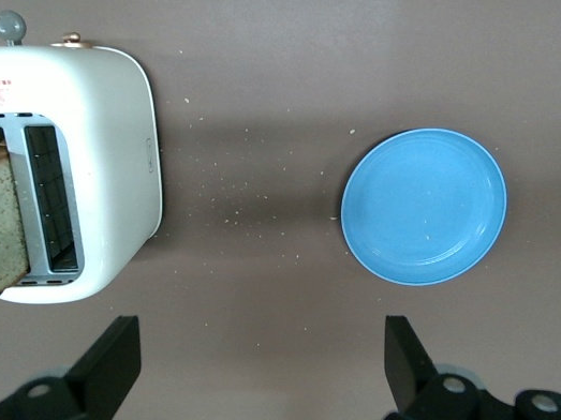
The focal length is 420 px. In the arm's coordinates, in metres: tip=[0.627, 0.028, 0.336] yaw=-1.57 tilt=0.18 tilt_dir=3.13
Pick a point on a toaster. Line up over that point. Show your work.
Toaster: at (68, 104)
Spot straight below the gripper: (281, 142)
Error right in the image ~ -0.161 m
Error up in the image ~ 0.068 m
Image right, in the arm's axes = (cos(yaw), sin(yaw)) = (cos(-1.57), sin(-1.57)) = (0.001, -1.000)
Image up, in the arm's axes = (-sin(yaw), cos(yaw)) = (1.000, 0.001)
Move = error right * image right + error up * image up = -0.161 * (0.001, -1.000) + 0.068 * (1.000, 0.001) = (0.068, 0.161) m
Target = tip + move = (0.627, 0.028) + (0.068, 0.161) = (0.695, 0.189) m
Length of the move = sqrt(0.068**2 + 0.161**2) = 0.175 m
Lined up before moving (within 0.02 m)? 0.175 >= 0.02, so no
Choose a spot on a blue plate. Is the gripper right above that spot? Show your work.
Blue plate: at (423, 206)
Spot straight below the gripper: (281, 142)
Error right in the image ~ 0.173 m
Error up in the image ~ -0.081 m
Image right, in the arm's axes = (cos(yaw), sin(yaw)) = (cos(-1.57), sin(-1.57)) = (0.001, -1.000)
Image up, in the arm's axes = (-sin(yaw), cos(yaw)) = (1.000, 0.001)
Move = error right * image right + error up * image up = 0.173 * (0.001, -1.000) + (-0.081) * (1.000, 0.001) = (-0.081, -0.173) m
Target = tip + move = (0.627, 0.028) + (-0.081, -0.173) = (0.546, -0.145) m
Length of the move = sqrt((-0.081)**2 + (-0.173)**2) = 0.191 m
Lined up (within 0.02 m)? 0.191 >= 0.02, so no
